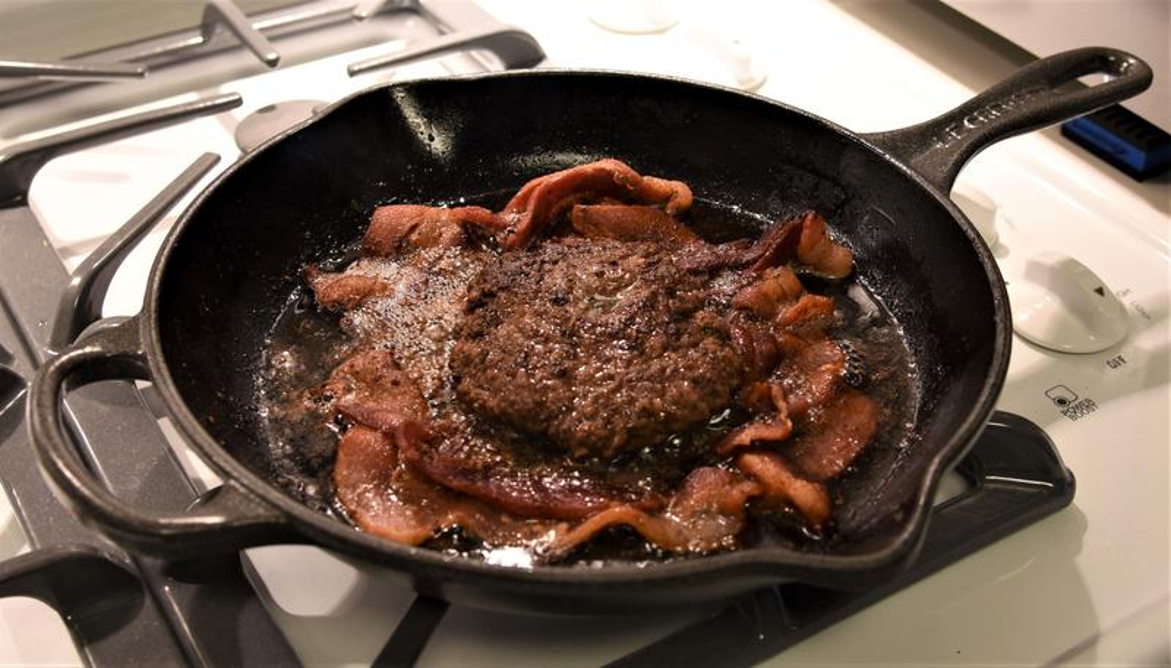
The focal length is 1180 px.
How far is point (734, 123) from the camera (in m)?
0.51
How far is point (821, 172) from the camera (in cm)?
49.6
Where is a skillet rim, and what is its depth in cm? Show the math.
Position in the image: (609, 573)
Edge pixels: (158, 386), (972, 438)
Apparent size = √((972 − 158)² + (438 − 386)²) = 816 px
Actual size ≈ 22.1 cm
Depth = focal length × actual size ÷ apparent size = 1180 × 22.1 ÷ 816 = 32.0 cm
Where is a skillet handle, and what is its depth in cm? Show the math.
Position in the image: (1015, 109)
Edge pixels: (892, 156), (1138, 59)
Apparent size = √((1138 − 892)² + (156 − 59)²) = 264 px
Actual size ≈ 10.2 cm
Depth = focal length × actual size ÷ apparent size = 1180 × 10.2 ÷ 264 = 45.6 cm
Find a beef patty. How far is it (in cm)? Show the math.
Position in the image: (596, 346)
Edge pixels: (458, 334), (739, 358)
Apparent size = √((739 − 458)² + (358 − 334)²) = 282 px
Actual size ≈ 9.8 cm
Depth = focal length × actual size ÷ apparent size = 1180 × 9.8 ÷ 282 = 41.0 cm
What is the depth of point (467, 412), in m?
0.41
